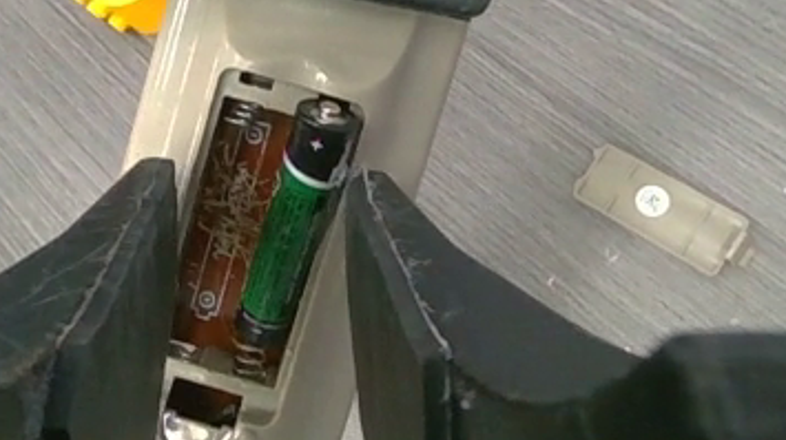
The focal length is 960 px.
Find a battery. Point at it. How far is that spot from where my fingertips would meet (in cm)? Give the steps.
Where the fingertips would meet: pixel (258, 191), depth ≈ 14.9 cm
Battery: pixel (328, 124), depth ≈ 15.2 cm
Forward = object depth - fingertip depth = 15.2 - 14.9 = 0.3 cm
Right of the fingertips ≈ 1.1 cm
Down from the fingertips ≈ -1.0 cm
Total distance = √(forward² + right² + down²) = √(0.3² + 1.1² + (-1.0)²) = 1.5 cm
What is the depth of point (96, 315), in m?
0.089
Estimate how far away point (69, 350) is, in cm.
7.9
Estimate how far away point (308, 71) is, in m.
0.153
